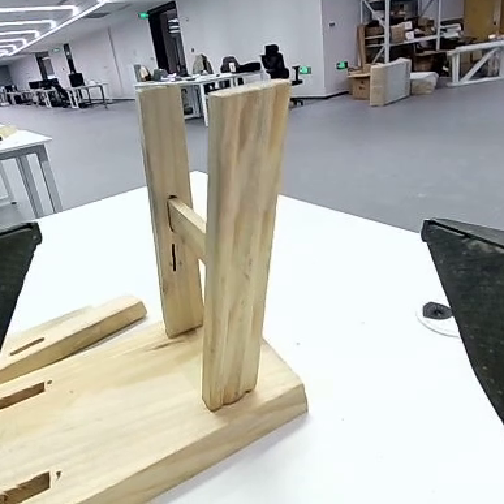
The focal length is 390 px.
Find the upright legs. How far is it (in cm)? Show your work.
Pixel: (242, 237)
Opposite edges: (205, 244), (271, 246)
Size in the image = √((271 − 205)² + (246 − 244)²) = 66 px
Actual size ≈ 3.9 cm
Distance = focal length × actual size ÷ size in the image = 390 × 3.9 ÷ 66 = 23.0 cm
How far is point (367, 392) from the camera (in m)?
0.302
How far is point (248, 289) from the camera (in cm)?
23.5
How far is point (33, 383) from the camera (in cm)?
32.4
